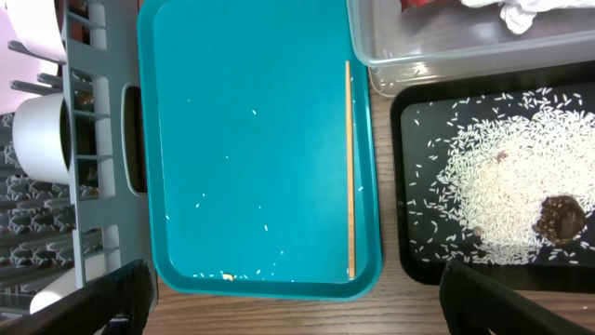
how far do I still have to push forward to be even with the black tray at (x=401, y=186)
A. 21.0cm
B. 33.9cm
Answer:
A
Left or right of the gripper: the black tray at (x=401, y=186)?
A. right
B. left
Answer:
A
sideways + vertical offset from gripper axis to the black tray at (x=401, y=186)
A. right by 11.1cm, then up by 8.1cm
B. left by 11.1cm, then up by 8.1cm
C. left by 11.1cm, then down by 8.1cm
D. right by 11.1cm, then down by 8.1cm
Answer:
D
